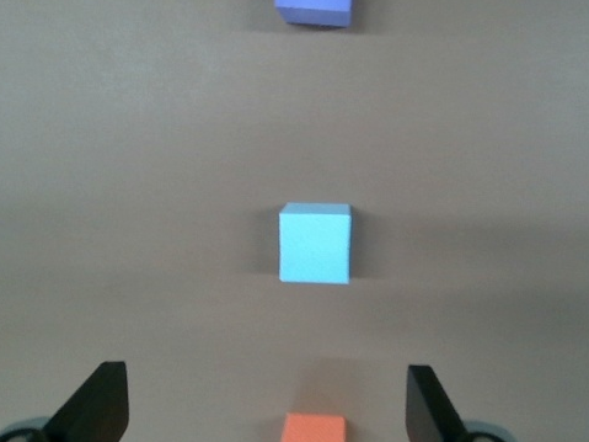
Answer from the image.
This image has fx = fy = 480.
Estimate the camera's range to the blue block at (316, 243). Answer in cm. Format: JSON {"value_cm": 40.0}
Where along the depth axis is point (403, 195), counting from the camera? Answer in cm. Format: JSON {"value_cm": 45.0}
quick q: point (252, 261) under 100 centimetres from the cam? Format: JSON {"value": true}
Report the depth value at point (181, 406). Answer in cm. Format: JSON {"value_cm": 52.1}
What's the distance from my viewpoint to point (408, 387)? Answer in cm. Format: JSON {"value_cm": 14.5}
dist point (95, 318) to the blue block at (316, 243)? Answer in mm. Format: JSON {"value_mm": 268}
